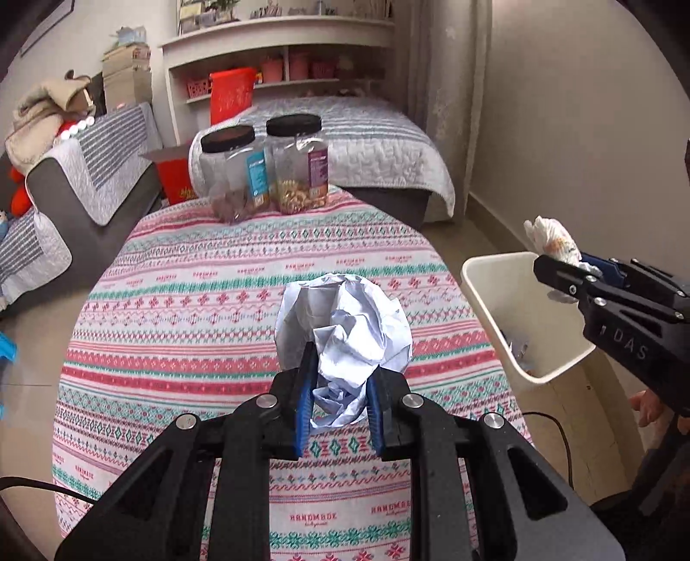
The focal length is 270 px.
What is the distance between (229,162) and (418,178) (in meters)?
0.371

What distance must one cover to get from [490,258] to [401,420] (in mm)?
406

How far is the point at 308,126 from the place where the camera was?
365 mm

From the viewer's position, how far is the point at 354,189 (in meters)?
0.557

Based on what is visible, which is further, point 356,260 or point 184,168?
point 184,168

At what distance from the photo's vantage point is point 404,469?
0.199 metres

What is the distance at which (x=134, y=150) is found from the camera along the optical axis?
0.733 metres

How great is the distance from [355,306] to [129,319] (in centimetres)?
36.6

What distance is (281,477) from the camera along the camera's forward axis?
0.633 ft

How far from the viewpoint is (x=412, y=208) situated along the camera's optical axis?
2.060 feet

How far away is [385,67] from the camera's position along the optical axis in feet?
3.151

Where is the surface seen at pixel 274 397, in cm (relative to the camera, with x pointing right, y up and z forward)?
(-2.1, -3.6, 7.9)

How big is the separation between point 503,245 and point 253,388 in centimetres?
90.6

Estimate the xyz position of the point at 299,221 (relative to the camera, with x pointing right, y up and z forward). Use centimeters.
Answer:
(-6.9, 10.9, 44.2)

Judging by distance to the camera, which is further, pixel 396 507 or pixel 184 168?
pixel 184 168

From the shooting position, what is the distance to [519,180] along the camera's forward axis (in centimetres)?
67.1

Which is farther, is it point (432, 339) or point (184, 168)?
point (184, 168)

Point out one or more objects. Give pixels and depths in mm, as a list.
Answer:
- cream waste bin [487,294]: 447 mm
- counter [194,345]: 283 mm
- wadded white wrapper [552,242]: 127 mm
